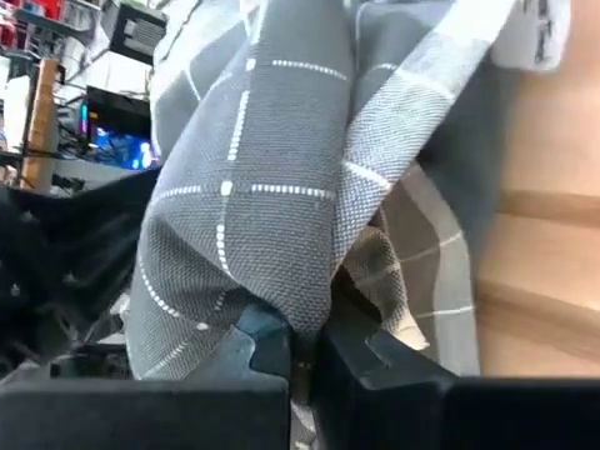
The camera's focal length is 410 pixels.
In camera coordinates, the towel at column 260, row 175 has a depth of 8.8 cm.
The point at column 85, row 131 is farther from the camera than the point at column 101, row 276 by 188.4 cm.
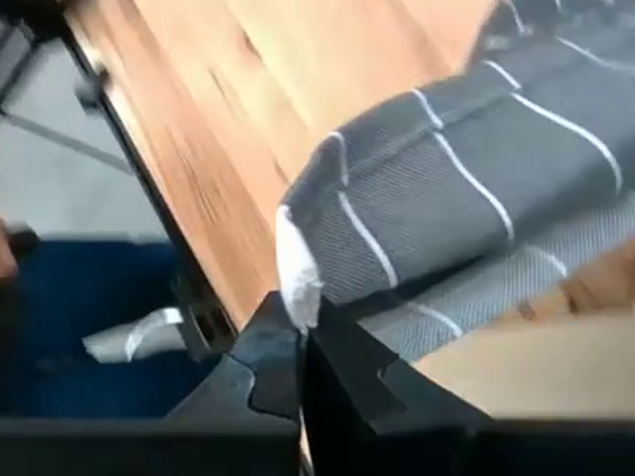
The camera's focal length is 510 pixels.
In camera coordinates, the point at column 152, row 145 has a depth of 56.0 cm.
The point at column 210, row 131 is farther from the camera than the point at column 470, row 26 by 11.4 cm.
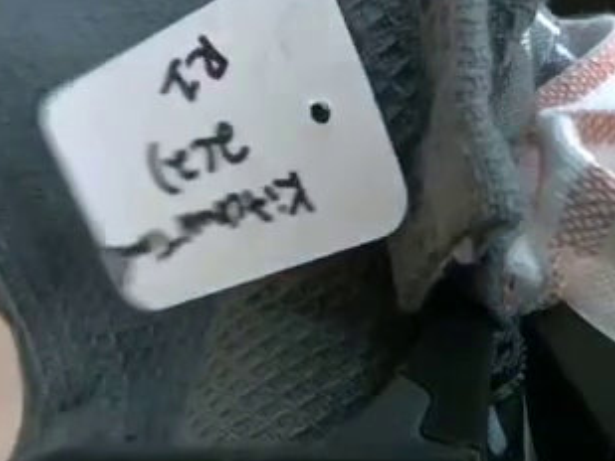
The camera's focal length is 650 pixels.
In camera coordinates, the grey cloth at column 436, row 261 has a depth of 9.0 cm.
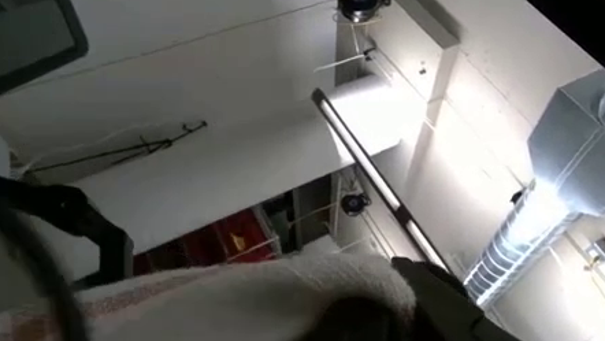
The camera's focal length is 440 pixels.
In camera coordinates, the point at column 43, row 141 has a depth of 272.6 cm.
